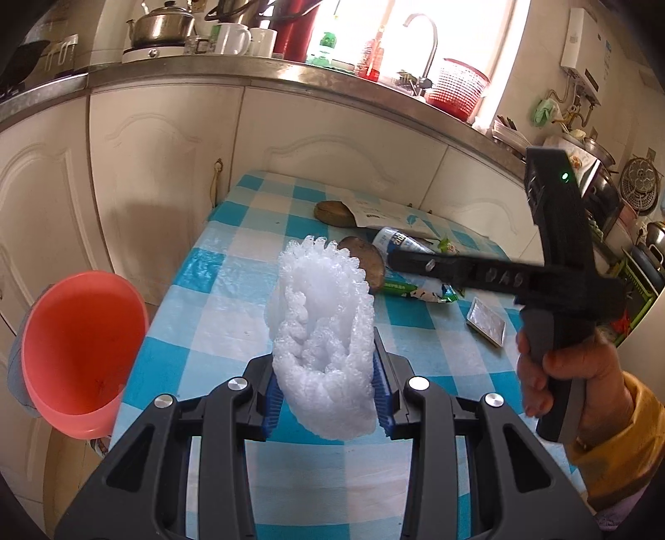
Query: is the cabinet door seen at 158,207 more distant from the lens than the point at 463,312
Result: yes
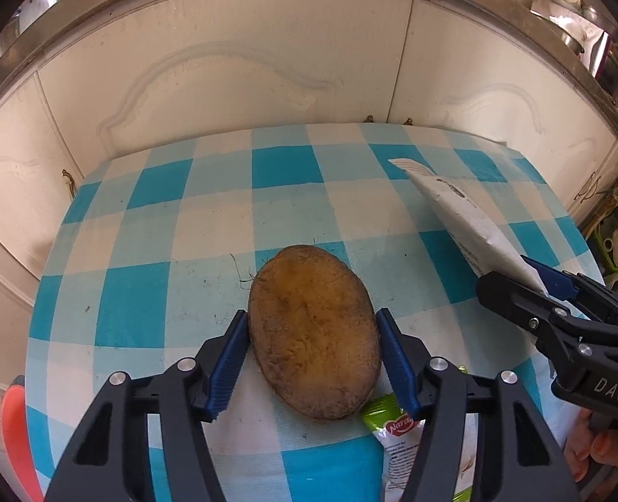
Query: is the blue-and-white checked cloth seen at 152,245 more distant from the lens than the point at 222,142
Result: no
